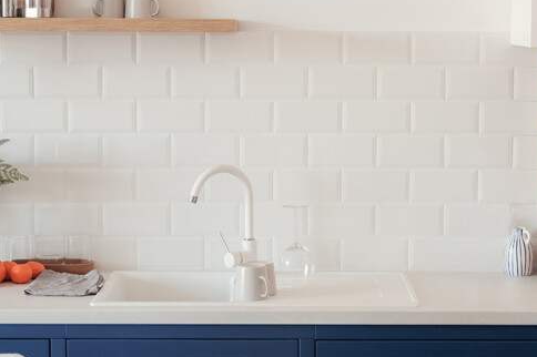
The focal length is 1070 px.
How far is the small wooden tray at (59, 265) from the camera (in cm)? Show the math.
Endpoints: (14, 261), (95, 267)
Actual size ≈ 26.1 cm
Apparent size = √((95 - 14)² + (267 - 261)²) = 81 px
Depth = focal length · actual size / apparent size = 1070 · 26.1 / 81 = 344.8 cm
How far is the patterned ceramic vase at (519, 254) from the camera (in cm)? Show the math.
Endpoints: (519, 226), (518, 277)
Actual size ≈ 16.2 cm
Apparent size = √((519 - 518)² + (277 - 226)²) = 51 px
Depth = focal length · actual size / apparent size = 1070 · 16.2 / 51 = 339.9 cm
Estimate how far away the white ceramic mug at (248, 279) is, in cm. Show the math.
Endpoints: (250, 262), (250, 302)
Actual size ≈ 11.6 cm
Apparent size = 302 - 262 = 40 px
Depth = focal length · actual size / apparent size = 1070 · 11.6 / 40 = 310.3 cm
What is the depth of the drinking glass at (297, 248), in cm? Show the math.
Endpoints: (300, 204), (295, 274)
Actual size ≈ 22.4 cm
Apparent size = √((300 - 295)² + (274 - 204)²) = 70 px
Depth = focal length · actual size / apparent size = 1070 · 22.4 / 70 = 342.4 cm
